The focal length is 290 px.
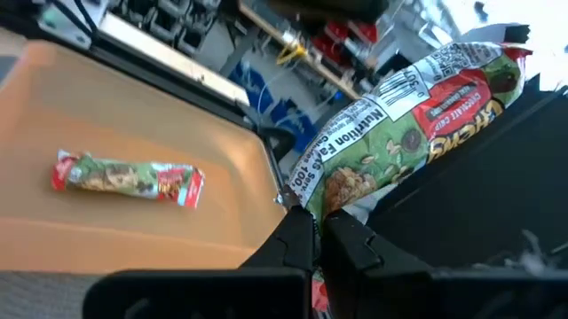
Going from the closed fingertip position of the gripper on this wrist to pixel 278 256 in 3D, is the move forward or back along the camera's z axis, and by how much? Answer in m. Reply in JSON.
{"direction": "back", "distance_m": 0.047}

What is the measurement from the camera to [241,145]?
40.4 centimetres

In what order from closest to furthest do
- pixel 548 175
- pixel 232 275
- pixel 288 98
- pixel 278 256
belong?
1. pixel 232 275
2. pixel 278 256
3. pixel 548 175
4. pixel 288 98

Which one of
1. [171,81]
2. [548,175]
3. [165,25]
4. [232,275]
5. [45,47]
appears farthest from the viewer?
[165,25]

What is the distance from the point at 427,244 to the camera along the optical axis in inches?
79.32

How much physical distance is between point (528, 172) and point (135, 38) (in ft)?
6.884

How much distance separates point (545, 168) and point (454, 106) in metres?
2.070

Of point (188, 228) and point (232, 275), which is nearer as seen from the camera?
point (232, 275)

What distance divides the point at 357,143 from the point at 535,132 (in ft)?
7.495

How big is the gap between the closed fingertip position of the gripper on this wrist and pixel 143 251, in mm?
143

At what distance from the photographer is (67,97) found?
0.905 ft

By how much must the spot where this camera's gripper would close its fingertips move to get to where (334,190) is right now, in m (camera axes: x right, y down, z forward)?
(0.006, -0.009, -0.014)

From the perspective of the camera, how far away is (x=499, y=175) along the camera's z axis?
182.3 centimetres

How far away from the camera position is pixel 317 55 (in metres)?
2.432

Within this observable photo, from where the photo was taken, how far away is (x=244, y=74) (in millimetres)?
2733

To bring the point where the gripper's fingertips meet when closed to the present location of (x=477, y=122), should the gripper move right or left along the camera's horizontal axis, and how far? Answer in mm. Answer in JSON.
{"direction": "right", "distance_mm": 62}

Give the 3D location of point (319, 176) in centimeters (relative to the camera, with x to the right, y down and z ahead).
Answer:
(1.1, 0.5, 9.4)

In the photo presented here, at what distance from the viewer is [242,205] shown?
0.364 m

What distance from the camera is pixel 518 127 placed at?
1881 millimetres

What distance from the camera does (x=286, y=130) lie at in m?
0.527

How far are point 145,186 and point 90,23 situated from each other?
0.264 meters

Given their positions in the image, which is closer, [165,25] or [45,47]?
[45,47]

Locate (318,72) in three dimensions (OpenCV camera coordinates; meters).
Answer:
(0.265, -0.715, 2.288)

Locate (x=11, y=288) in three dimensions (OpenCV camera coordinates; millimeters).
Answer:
(-170, 79, 175)

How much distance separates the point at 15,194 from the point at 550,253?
1970 millimetres

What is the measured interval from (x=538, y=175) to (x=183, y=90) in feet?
6.577

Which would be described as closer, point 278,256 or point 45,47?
point 278,256
